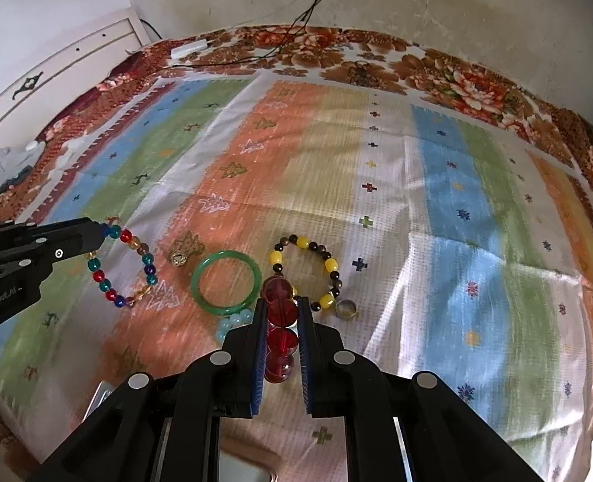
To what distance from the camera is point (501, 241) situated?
0.942ft

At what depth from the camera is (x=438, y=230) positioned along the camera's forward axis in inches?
11.54

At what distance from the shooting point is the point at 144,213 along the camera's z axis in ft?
1.030

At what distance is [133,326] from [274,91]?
52.1 cm

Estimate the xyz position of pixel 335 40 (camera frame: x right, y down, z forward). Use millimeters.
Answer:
(133, -649, 677)

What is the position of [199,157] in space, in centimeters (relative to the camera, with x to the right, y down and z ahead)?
(-15.3, -13.2, 38.6)

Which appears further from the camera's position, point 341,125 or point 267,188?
point 341,125

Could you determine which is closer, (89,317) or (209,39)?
(89,317)

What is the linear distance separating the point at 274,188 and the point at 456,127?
1.434 feet

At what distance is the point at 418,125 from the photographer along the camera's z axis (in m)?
0.454

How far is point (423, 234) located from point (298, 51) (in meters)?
0.691

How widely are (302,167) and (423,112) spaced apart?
0.349 m

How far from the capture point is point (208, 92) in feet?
1.760

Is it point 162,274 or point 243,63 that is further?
point 243,63

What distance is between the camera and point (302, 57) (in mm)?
637

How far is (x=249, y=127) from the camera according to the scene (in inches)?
17.08

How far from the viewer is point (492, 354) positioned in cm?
20.7

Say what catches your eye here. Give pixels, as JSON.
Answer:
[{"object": "multicolour bead bracelet", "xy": [123, 266]}]
